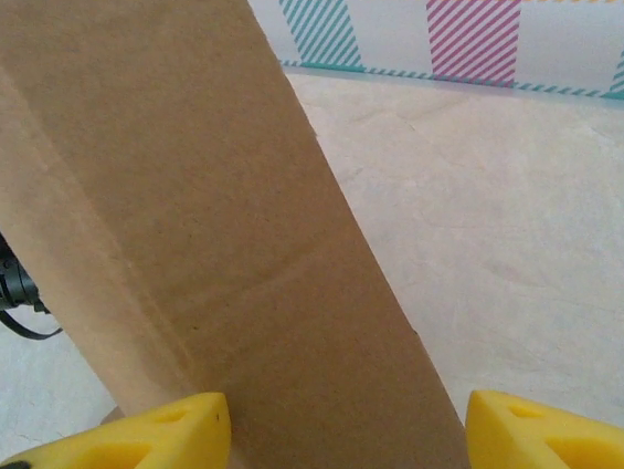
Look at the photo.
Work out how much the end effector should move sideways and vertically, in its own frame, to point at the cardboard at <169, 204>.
38mm to the left, 41mm up
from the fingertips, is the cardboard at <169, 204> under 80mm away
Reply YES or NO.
YES
